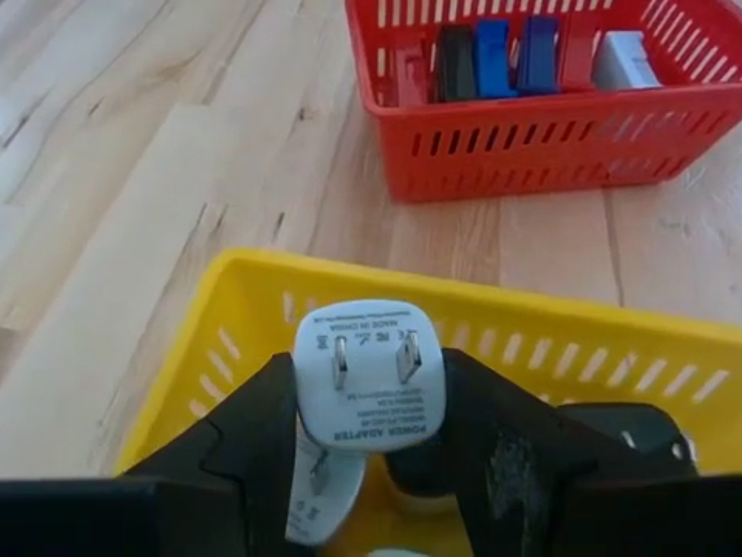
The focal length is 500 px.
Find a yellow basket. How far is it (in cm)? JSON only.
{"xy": [728, 376], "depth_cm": 12.1}
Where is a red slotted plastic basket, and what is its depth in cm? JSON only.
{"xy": [580, 140], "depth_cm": 18.9}
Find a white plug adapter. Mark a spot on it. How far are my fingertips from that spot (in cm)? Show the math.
Where the fingertips would meet: at (371, 371), depth ≈ 11.0 cm
White plug adapter: at (368, 348), depth ≈ 10.0 cm
Ahead = object depth - fingertip depth = 10.0 - 11.0 = -1.0 cm
Right of the fingertips ≈ -0.1 cm
Down from the fingertips ≈ -0.6 cm
Distance = sqrt(ahead^2 + right^2 + down^2) = sqrt((-1.0)^2 + (-0.1)^2 + (-0.6)^2) = 1.2 cm
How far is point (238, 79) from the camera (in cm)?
28.7
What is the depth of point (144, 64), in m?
0.302
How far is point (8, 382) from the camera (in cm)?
18.2
